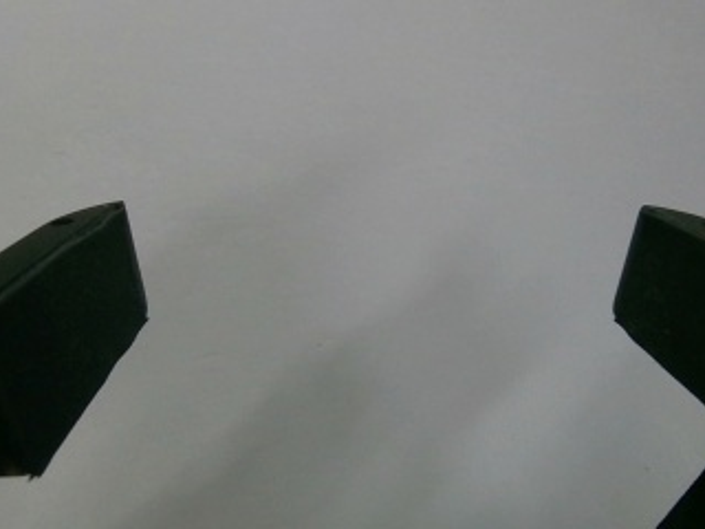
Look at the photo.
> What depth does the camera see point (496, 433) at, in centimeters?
14.3 cm
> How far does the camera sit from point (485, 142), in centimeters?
19.7 cm
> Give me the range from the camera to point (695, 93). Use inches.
8.3 in
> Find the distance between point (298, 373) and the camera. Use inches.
5.9 in
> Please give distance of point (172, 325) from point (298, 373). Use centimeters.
4.5 cm
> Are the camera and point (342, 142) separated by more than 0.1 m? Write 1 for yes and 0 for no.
1
